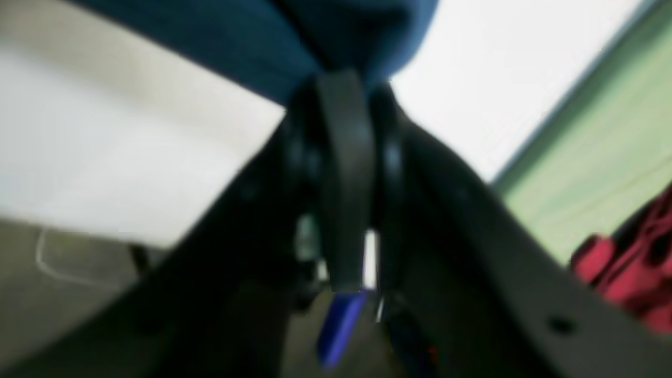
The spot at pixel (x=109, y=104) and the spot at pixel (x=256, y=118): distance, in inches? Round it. 2 inches
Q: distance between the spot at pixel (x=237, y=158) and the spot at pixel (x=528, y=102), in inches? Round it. 6 inches
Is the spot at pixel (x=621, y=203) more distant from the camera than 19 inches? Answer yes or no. no
